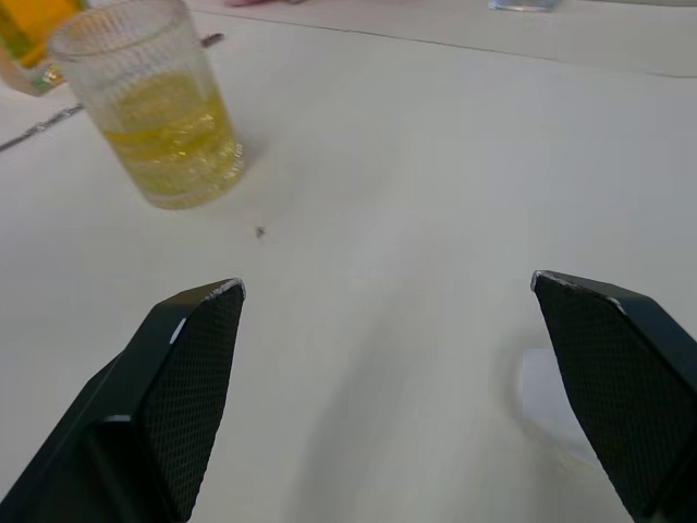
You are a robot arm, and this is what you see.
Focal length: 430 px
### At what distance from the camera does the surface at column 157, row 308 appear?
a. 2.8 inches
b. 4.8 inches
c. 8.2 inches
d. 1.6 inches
a. 2.8 inches

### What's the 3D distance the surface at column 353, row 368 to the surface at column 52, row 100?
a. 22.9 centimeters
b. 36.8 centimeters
b. 36.8 centimeters

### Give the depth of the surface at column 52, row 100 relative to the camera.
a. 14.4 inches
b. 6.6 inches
a. 14.4 inches

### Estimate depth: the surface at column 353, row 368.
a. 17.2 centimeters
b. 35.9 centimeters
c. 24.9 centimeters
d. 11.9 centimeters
a. 17.2 centimeters

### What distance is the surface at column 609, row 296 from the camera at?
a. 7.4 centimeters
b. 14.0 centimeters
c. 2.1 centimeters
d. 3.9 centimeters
a. 7.4 centimeters

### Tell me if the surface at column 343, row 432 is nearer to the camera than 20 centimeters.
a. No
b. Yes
b. Yes

